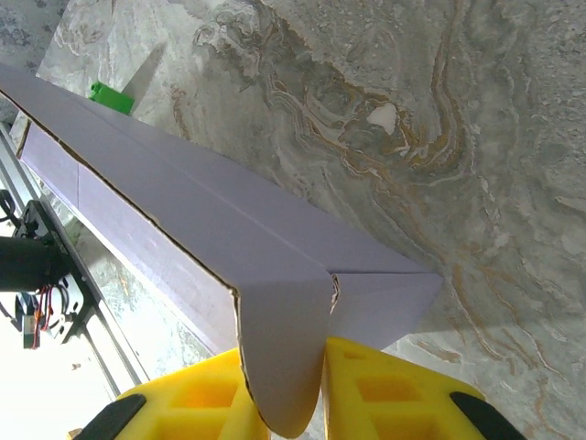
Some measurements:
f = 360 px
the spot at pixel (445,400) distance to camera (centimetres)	6
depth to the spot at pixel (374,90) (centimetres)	24
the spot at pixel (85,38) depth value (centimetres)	47
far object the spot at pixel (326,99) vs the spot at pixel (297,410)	spot at pixel (326,99)
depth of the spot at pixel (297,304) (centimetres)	8
